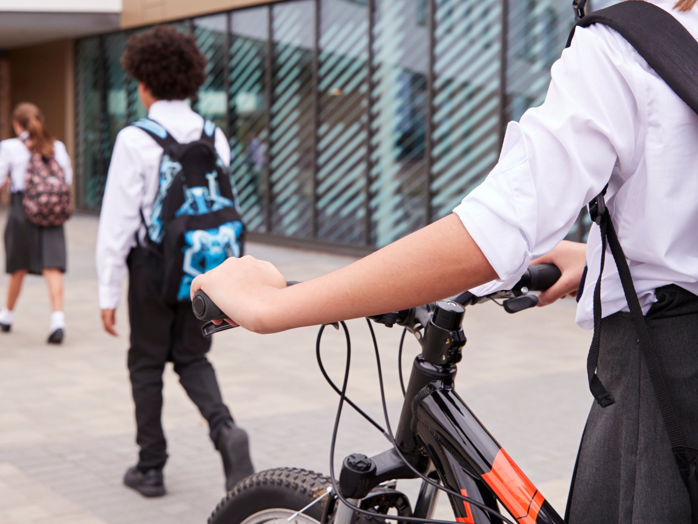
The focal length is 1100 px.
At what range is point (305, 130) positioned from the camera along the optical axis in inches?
560

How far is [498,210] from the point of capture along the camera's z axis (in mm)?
1304

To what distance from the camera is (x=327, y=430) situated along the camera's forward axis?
5756 mm

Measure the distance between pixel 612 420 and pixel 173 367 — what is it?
327cm

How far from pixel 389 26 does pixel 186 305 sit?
8.59 m

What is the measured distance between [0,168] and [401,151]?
18.3 feet

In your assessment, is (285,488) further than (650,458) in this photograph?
Yes

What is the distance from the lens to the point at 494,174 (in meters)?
1.32

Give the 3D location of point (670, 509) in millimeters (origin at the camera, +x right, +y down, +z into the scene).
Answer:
(419, 322, 1472)

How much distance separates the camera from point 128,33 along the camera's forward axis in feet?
60.8

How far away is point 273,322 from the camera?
1.54 metres

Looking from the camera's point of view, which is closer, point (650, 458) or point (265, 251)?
point (650, 458)

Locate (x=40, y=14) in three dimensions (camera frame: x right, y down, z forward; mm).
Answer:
(-5353, -4296, 18646)

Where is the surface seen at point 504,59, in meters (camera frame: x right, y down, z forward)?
(1.56, -2.05, 11.16)

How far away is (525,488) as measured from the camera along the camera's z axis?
1.60 metres

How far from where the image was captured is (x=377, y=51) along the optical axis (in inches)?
506

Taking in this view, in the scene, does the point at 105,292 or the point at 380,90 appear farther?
the point at 380,90

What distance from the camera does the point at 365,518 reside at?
1822 millimetres

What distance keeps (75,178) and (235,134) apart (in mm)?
6361

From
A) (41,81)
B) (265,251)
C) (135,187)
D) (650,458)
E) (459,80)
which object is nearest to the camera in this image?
(650,458)

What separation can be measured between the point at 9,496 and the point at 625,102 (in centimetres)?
387

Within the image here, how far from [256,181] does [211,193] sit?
36.3 ft

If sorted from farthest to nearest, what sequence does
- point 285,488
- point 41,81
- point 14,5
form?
point 41,81 > point 14,5 > point 285,488
